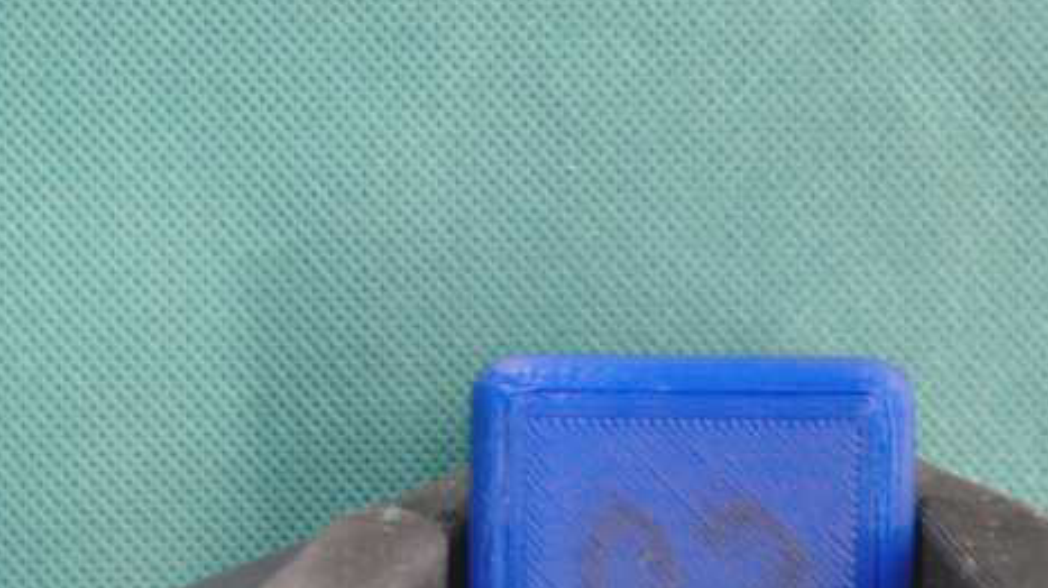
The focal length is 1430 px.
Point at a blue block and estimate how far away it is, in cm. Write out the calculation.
Pixel: (690, 566)
Edge pixels: (469, 566), (911, 569)
Apparent size = √((911 − 469)² + (569 − 566)²) = 442 px
True size ≈ 4.0 cm
Distance = focal length × true size / apparent size = 1430 × 4.0 / 442 = 12.9 cm
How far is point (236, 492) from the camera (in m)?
0.16
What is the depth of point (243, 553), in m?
0.16
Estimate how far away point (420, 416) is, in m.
0.16
